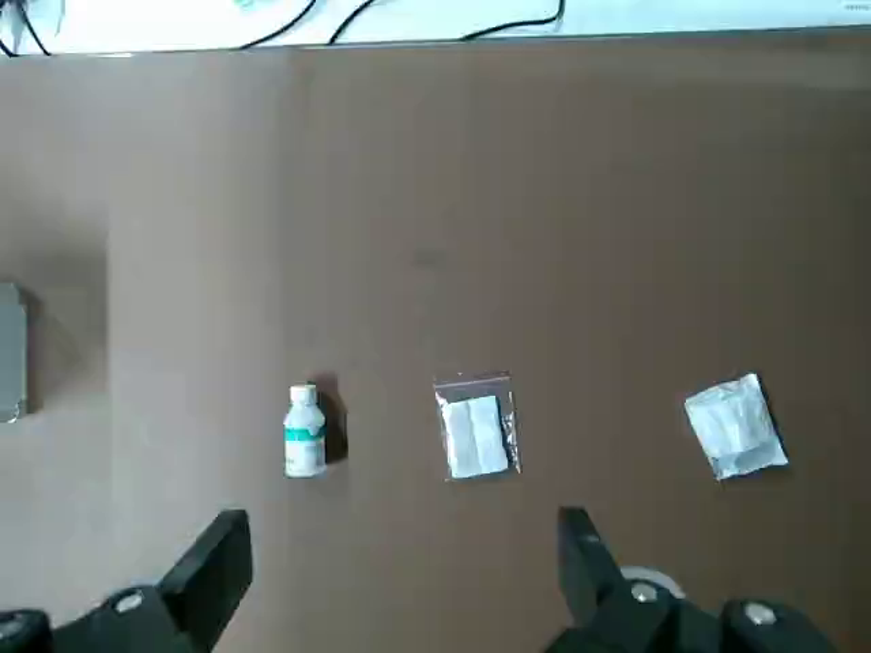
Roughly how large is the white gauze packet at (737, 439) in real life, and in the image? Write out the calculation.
True span ≈ 10.9 cm
Edges: (718, 386), (750, 473)
Apparent span = √((750 - 718)² + (473 - 386)²) = 93 px
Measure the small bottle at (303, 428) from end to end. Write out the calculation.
True span ≈ 10.1 cm
Edges: (303, 385), (305, 476)
Apparent span = √((305 - 303)² + (476 - 385)²) = 91 px
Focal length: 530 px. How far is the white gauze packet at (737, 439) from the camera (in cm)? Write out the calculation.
Depth = focal length · true span / apparent span = 530 · 10.9 / 93 = 62.1 cm
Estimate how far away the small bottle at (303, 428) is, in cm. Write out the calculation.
Depth = focal length · true span / apparent span = 530 · 10.1 / 91 = 58.8 cm
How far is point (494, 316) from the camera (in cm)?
62.4
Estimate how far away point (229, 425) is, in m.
0.628
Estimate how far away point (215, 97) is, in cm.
62.8
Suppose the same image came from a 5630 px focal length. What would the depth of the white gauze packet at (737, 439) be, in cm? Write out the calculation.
Depth = focal length · true span / apparent span = 5630 · 10.9 / 93 = 659.9 cm
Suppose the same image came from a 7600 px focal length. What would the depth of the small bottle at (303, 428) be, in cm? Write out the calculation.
Depth = focal length · true span / apparent span = 7600 · 10.1 / 91 = 843.5 cm
